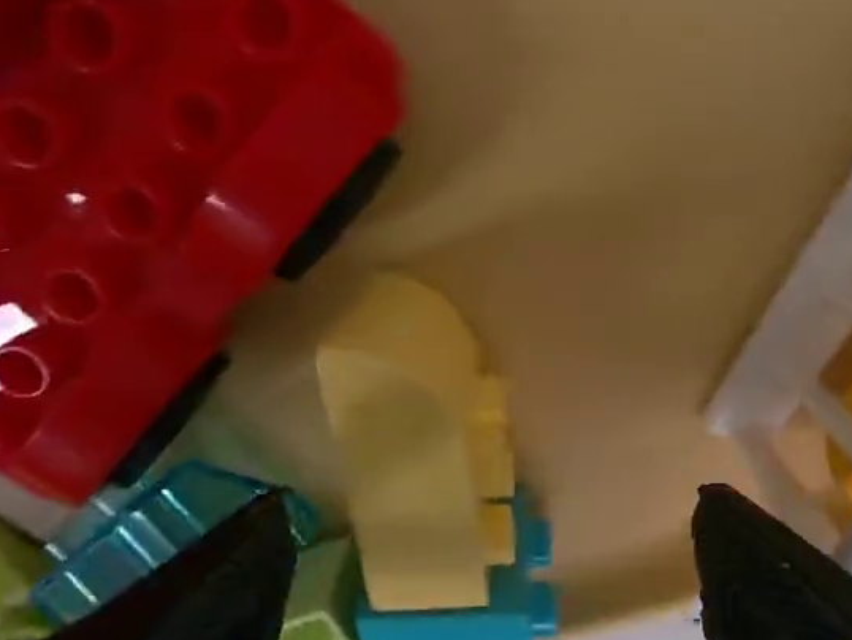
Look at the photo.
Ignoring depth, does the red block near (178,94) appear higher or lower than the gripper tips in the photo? In the photo, the red block near (178,94) appears higher than the gripper tips.
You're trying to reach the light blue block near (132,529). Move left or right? Confirmed: left.
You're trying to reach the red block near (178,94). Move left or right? Confirmed: left.
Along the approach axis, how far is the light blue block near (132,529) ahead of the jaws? Roughly 0.4 inches ahead of the tips.
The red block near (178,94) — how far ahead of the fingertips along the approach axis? 0.5 inches in the pointing direction.
